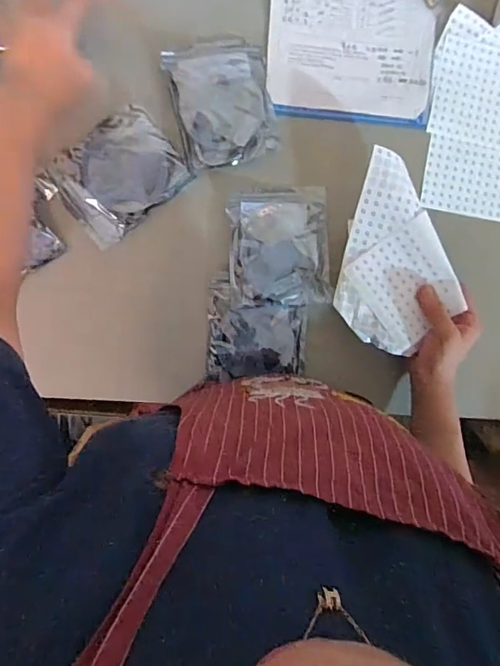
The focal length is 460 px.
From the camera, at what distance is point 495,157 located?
24.31 inches

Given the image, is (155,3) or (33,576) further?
(155,3)

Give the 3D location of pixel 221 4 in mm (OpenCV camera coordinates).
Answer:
(-34, -403, 569)

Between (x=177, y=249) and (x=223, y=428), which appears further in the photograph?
(x=177, y=249)

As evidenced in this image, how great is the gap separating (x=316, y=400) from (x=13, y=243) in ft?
1.000

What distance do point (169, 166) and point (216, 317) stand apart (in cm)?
19.2

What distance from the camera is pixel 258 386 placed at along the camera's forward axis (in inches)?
16.99

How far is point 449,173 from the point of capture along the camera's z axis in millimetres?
611

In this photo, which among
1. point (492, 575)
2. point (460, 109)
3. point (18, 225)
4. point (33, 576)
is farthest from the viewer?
point (460, 109)

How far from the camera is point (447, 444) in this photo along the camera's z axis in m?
0.553

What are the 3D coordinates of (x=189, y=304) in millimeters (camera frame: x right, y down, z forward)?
(-76, -35, 581)

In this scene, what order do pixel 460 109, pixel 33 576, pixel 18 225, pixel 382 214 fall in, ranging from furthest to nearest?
pixel 460 109
pixel 382 214
pixel 18 225
pixel 33 576

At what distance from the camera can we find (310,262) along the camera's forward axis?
58.2cm

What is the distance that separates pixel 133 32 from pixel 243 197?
9.38 inches

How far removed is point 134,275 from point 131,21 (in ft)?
1.002

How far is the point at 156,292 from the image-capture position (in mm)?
577

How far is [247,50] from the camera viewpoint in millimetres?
562

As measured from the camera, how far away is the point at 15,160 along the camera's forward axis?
0.428 metres

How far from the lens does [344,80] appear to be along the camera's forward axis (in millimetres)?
580

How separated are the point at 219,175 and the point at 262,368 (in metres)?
0.243

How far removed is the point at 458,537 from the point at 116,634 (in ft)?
0.680

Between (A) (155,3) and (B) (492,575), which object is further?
(A) (155,3)

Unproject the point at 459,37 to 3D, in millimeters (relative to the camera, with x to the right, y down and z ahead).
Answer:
(267, -377, 591)
